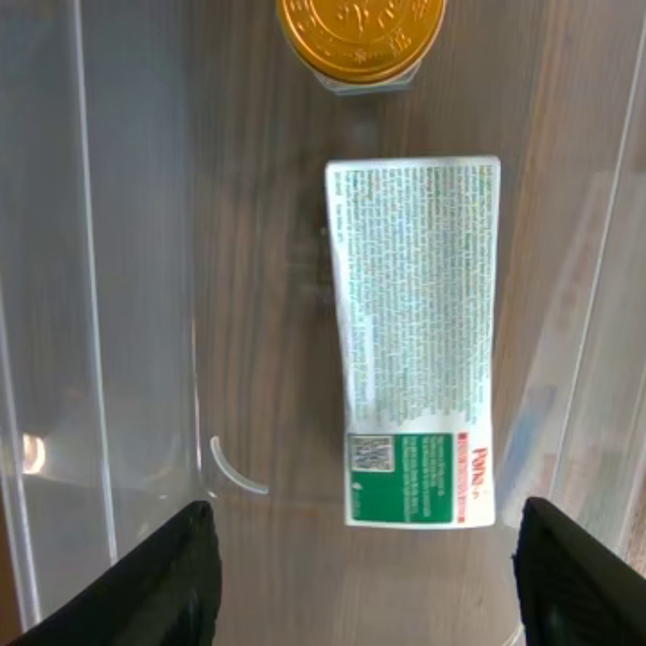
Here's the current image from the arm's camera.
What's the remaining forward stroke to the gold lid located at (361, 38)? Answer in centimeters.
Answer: 7.8 centimeters
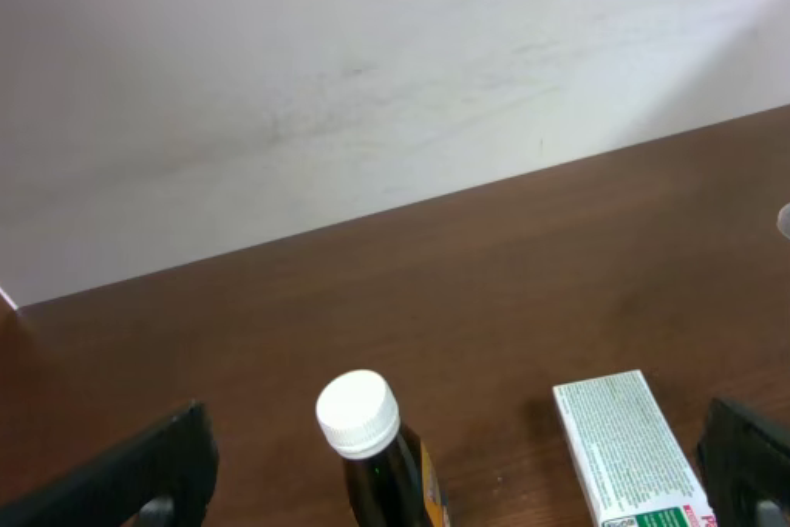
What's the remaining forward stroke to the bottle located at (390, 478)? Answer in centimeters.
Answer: 5.7 centimeters
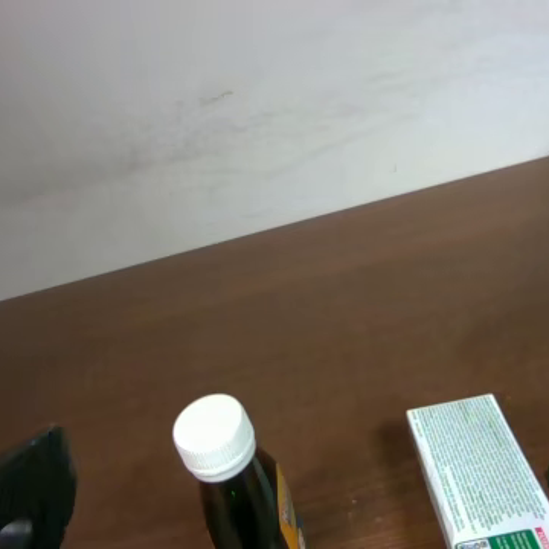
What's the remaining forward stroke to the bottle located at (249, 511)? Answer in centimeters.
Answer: 5.7 centimeters
